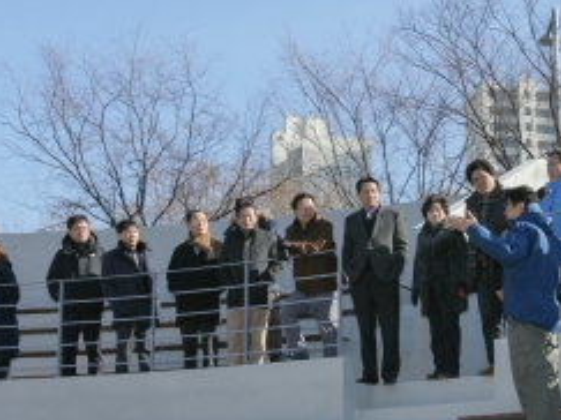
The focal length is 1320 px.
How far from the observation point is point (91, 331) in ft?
34.1

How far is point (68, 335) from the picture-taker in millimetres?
10611

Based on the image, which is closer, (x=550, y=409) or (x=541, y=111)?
(x=550, y=409)

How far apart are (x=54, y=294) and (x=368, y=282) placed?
3.02 meters

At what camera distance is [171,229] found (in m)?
13.2

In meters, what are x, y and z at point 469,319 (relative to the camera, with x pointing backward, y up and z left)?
(-10.32, -0.87, -1.49)

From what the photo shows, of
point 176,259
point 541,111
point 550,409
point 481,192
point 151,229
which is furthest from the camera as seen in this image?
point 541,111

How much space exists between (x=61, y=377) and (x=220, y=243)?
1.56m

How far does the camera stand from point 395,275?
28.5ft

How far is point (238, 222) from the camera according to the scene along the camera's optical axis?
9508mm

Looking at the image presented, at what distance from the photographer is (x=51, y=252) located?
44.3 feet

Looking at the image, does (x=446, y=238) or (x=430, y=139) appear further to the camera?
(x=430, y=139)

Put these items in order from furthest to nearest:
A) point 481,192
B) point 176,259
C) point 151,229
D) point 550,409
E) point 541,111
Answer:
1. point 541,111
2. point 151,229
3. point 176,259
4. point 481,192
5. point 550,409

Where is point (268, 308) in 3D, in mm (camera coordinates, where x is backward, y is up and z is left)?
(-9289, -691, 80)

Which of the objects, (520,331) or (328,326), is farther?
(328,326)

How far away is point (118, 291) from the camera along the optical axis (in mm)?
10157

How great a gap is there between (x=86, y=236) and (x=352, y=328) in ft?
7.41

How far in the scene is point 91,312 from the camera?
10303mm

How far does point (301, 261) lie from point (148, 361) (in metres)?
1.77

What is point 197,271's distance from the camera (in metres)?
9.86

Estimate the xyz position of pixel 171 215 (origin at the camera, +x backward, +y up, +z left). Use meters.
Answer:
(-24.21, -0.11, 1.96)

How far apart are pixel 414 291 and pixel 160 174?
15140 mm

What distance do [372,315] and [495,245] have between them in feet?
8.37
